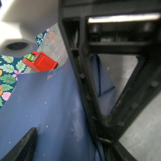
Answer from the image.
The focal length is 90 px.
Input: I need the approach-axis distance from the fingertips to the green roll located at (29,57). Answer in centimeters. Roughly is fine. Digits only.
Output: 26
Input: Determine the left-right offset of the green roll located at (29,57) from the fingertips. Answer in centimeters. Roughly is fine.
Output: left by 14
